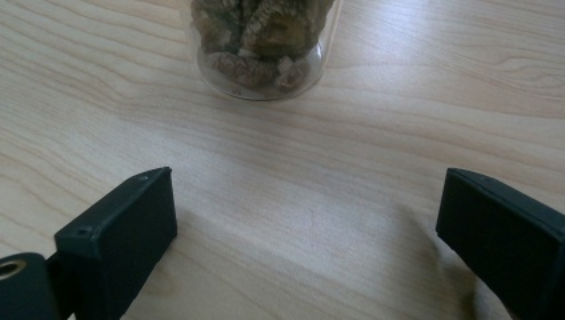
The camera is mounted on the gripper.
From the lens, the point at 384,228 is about 4 inches away.
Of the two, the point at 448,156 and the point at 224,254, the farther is the point at 448,156.
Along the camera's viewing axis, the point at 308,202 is 4 inches out.
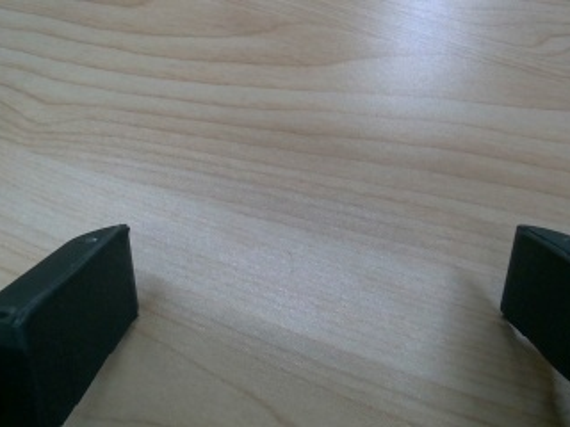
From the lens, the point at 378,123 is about 5 inches away.
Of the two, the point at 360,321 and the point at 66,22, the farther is the point at 66,22.
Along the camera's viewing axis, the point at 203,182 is 4 inches out.
